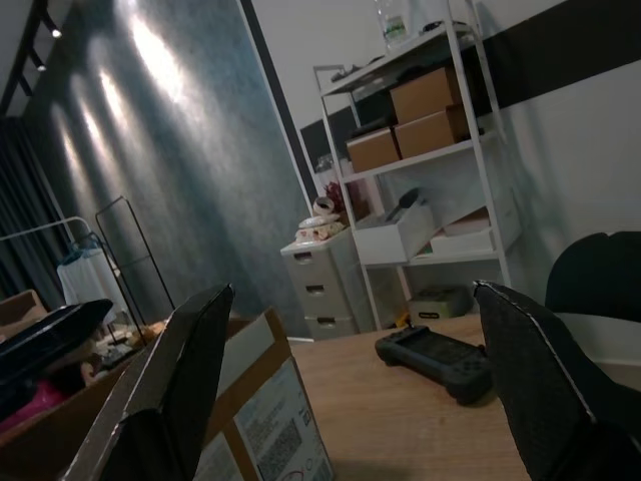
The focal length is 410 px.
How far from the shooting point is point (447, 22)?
3.693 feet

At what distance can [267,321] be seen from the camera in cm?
39.4

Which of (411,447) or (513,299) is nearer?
(513,299)

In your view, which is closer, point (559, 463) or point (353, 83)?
point (559, 463)

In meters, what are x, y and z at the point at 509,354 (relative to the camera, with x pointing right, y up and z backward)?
(0.041, -0.025, -0.088)

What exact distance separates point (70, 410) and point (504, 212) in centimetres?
124.3

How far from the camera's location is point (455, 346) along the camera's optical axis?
0.56 meters

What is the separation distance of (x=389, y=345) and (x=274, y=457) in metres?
0.29

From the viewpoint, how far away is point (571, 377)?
68mm

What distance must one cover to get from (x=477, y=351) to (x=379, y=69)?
43.88 inches

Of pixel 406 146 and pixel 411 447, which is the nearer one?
pixel 411 447

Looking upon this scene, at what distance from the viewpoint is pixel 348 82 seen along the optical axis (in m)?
1.43

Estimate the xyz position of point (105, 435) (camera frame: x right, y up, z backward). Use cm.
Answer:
(-3.3, -3.0, -6.1)

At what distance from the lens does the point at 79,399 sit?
335 mm

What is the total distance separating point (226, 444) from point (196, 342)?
295 millimetres

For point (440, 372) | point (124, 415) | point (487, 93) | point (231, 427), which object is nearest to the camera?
point (124, 415)

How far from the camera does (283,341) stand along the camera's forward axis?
1.344 ft

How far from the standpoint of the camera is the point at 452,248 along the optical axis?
1.28m

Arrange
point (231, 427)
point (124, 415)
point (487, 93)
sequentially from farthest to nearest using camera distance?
1. point (487, 93)
2. point (231, 427)
3. point (124, 415)

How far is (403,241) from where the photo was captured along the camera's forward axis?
1.39 meters

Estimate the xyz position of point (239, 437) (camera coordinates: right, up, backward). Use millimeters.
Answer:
(-70, -170, -345)

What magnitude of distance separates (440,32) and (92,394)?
1.21 meters

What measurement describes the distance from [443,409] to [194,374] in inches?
19.27
